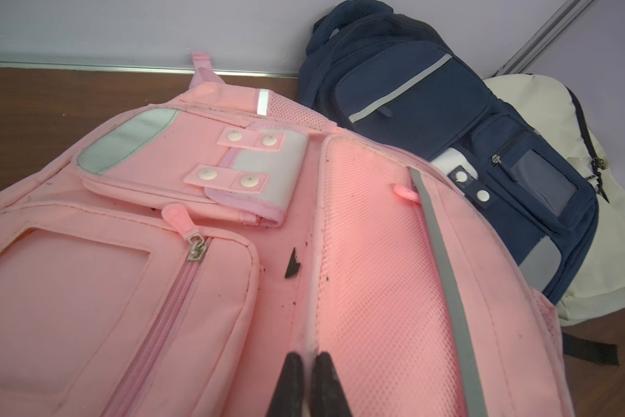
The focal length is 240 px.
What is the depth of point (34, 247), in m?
0.15
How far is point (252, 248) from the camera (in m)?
0.16
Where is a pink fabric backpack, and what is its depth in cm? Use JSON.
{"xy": [223, 237], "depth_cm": 15.9}
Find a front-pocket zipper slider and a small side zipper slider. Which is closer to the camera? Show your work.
Front-pocket zipper slider: at (495, 157), depth ≈ 30.3 cm
Small side zipper slider: at (175, 214), depth ≈ 15.9 cm
Comparison: 15.9 < 30.3
Answer: small side zipper slider
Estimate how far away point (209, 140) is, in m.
0.21
